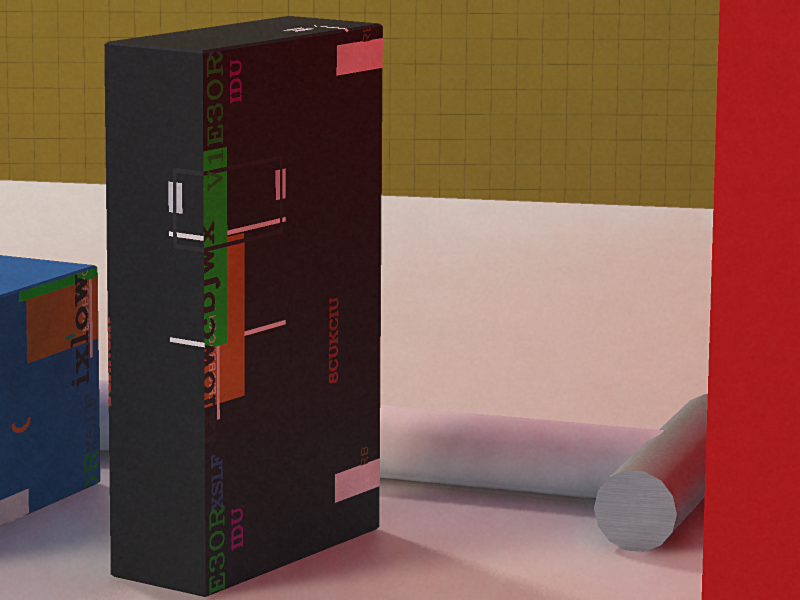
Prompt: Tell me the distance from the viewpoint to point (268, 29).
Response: 903 millimeters

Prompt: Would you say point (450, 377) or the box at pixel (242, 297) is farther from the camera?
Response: point (450, 377)

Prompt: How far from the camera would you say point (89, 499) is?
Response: 989 millimeters

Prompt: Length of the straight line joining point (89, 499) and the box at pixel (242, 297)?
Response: 141 millimeters

